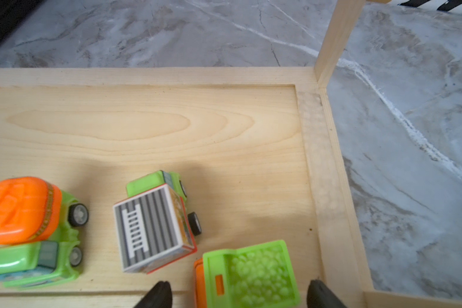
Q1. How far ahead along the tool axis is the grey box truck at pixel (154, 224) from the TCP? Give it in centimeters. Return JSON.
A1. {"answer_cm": 0.9}

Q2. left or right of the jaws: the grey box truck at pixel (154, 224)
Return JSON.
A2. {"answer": "left"}

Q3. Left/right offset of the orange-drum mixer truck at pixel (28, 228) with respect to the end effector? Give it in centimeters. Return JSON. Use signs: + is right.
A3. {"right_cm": -9.7}

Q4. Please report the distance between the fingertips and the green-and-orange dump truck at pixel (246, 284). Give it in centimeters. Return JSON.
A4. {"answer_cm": 0.4}

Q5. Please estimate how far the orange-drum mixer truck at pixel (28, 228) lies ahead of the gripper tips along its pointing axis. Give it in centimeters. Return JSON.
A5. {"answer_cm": 0.7}

